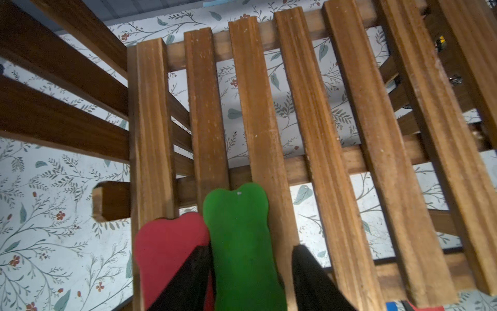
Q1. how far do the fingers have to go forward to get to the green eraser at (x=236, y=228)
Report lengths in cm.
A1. 0.8 centimetres.

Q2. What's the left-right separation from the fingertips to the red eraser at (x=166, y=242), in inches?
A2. Left 1.8 inches.

